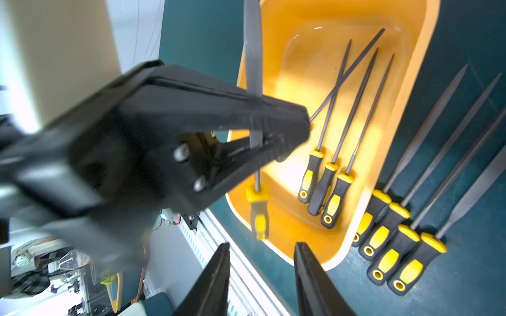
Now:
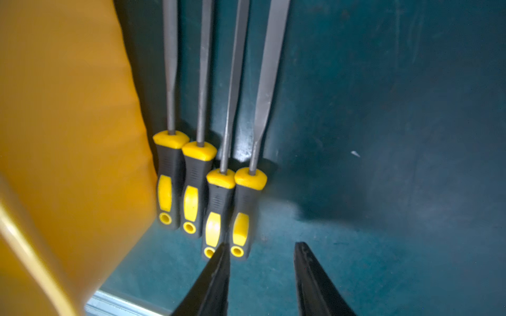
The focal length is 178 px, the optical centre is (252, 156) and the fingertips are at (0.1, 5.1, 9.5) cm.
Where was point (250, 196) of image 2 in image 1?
[429, 253]
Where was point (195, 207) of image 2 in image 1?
[381, 240]
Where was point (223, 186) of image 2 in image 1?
[410, 237]
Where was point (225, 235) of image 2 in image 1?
[395, 269]
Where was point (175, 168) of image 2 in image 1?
[378, 212]
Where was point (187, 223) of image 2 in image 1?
[369, 247]
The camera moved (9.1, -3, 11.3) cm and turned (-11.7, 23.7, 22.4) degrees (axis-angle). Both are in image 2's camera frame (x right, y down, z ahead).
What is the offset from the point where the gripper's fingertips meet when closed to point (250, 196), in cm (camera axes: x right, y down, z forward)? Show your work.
Same point in image 1: (429, 253)
Lens distortion: small
Without the rotation = (429, 253) rotated by (11.7, -23.7, -22.4) degrees = (327, 153)
Disparity in x = 327 - 250 = 77 px
Pixels from centre = 327 - 252 = 75 px
Depth = (focal length * move right - pixels from centre * move ahead) / disparity = (178 * 9.1 - 75 * 11.3) / 77 = (1619.8 - 847.5) / 77 = 772.3 / 77 = 10.0 cm
Right of the camera ~ -0.2 cm
Down from the camera ~ 2.1 cm
Offset = (right, down, depth) - fingertips = (-0.2, 2.1, 10.0) - (0.1, 5.1, 9.5) = (-0.3, -3.0, 0.5) cm
Between the fingers? no
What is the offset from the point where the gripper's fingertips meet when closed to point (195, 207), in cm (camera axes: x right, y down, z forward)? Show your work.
Same point in image 1: (381, 240)
Lens distortion: small
Without the rotation = (381, 240) rotated by (11.7, -23.7, -22.4) degrees = (299, 158)
Disparity in x = 299 - 195 = 104 px
Pixels from centre = 299 - 252 = 47 px
Depth = (focal length * move right - pixels from centre * move ahead) / disparity = (178 * 9.1 - 47 * 11.3) / 104 = (1619.8 - 531.1) / 104 = 1088.7 / 104 = 10.5 cm
Right of the camera ~ -3.4 cm
Down from the camera ~ 2.8 cm
Offset = (right, down, depth) - fingertips = (-3.4, 2.8, 10.5) - (0.1, 5.1, 9.5) = (-3.5, -2.3, 1.0) cm
Between the fingers? no
